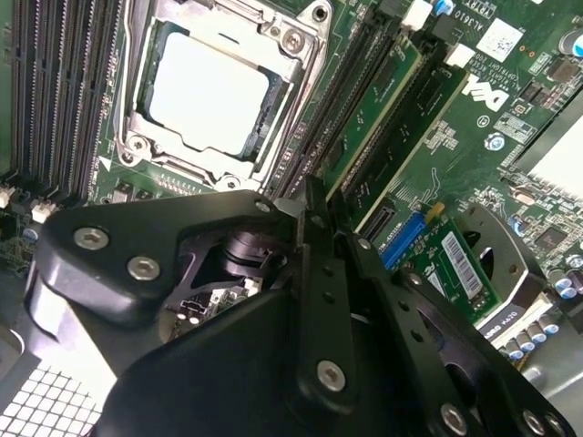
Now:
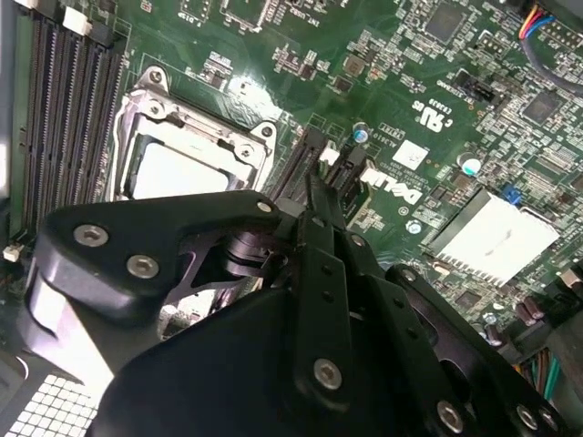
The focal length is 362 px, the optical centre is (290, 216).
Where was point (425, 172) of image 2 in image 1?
[517, 64]
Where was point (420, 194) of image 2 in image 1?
[506, 96]
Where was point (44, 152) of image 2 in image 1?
[36, 57]
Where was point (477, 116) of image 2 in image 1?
out of view
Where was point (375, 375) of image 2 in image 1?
on the gripper
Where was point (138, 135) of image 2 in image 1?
[155, 22]
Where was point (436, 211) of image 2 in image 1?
[524, 119]
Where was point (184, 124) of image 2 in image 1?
[215, 4]
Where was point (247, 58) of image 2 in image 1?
out of view
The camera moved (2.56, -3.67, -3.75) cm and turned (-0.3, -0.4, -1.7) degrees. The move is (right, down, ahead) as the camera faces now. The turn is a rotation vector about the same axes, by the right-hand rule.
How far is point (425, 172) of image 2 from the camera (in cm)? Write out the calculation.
Match in image 1: (517, 64)
Lens distortion: small
Corrected for the turn = (517, 64) rotated by (0.3, 0.4, 1.7) degrees = (526, 68)
Shift in y = 68 - 172 = -104 px
Pixels from centre = 68 - 216 = -148 px
Depth = (focal length * move down - pixels from centre * move ahead) / shift = (362 * (-3.67) - (-148) * (-3.75)) / (-104) = (-1328.54 - 555) / (-104) = -1883.54 / (-104) = 18.1 cm
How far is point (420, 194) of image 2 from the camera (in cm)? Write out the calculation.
Match in image 1: (506, 96)
Lens distortion: small
Corrected for the turn = (506, 96) rotated by (0.3, 0.4, 1.7) degrees = (513, 100)
Shift in y = 100 - 194 = -94 px
Pixels from centre = 100 - 216 = -116 px
Depth = (focal length * move down - pixels from centre * move ahead) / shift = (362 * (-3.67) - (-116) * (-3.75)) / (-94) = (-1328.54 - 435) / (-94) = -1763.54 / (-94) = 18.8 cm
